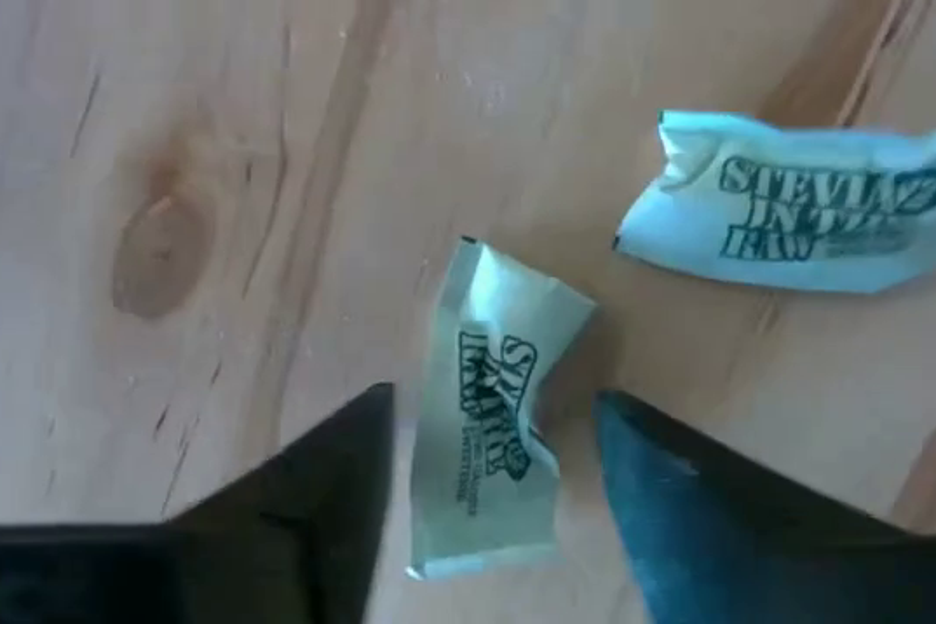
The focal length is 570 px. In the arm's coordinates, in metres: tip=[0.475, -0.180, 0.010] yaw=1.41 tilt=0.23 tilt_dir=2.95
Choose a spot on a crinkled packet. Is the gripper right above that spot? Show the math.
Crinkled packet: pixel (511, 314)
Going straight down, the gripper lands at: (504, 418)
Gap right in the image ≈ 0.001 m
Gap up in the image ≈ 0.021 m
Image right, in the arm's axes = (cos(yaw), sin(yaw)) = (cos(1.41), sin(1.41)) = (0.160, 0.987)
Image up, in the arm's axes = (-sin(yaw), cos(yaw)) = (-0.987, 0.160)
Move = gap right * image right + gap up * image up = 0.001 * (0.160, 0.987) + 0.021 * (-0.987, 0.160) = (-0.021, 0.004) m
Goal = tip + move = (0.475, -0.180) + (-0.021, 0.004) = (0.454, -0.176) m
Distance to move = sqrt((-0.021)^2 + 0.004^2) = 0.021 m
Lined up (within 0.02 m)? 0.021 >= 0.02, so no
